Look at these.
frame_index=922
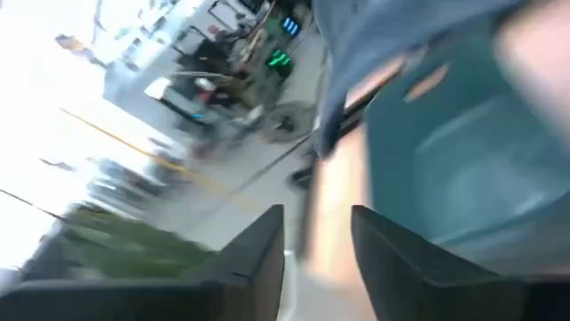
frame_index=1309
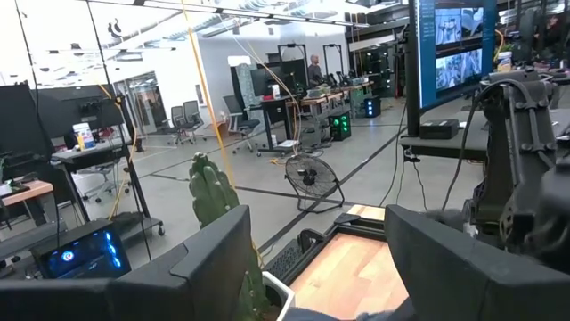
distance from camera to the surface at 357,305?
57.6 cm
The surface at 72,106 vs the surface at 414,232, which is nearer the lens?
the surface at 414,232
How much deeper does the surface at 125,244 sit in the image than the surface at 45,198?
62.2 cm
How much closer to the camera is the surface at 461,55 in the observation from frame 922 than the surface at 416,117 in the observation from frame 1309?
69.0 cm
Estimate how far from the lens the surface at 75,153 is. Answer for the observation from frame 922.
476.6 cm
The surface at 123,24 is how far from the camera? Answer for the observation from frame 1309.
521.4 cm
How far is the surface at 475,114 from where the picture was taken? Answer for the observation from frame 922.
42.7 cm
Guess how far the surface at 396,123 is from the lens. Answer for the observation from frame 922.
46.6 cm
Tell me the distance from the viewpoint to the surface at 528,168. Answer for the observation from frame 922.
32.8 cm
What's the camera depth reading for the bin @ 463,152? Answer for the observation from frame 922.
41.2 cm
